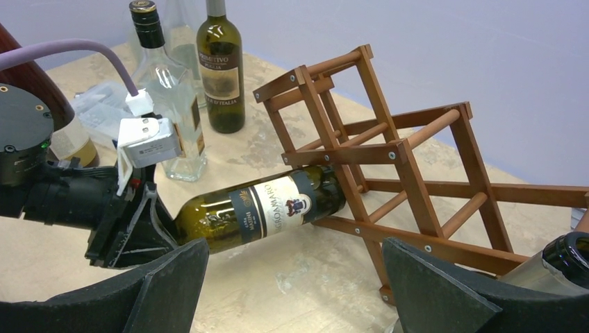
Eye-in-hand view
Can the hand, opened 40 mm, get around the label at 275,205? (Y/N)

N.

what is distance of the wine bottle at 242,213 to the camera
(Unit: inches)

13.7

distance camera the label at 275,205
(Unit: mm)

362

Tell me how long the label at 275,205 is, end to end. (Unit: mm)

99

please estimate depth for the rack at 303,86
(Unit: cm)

34.9

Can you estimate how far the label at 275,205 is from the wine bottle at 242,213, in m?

0.041

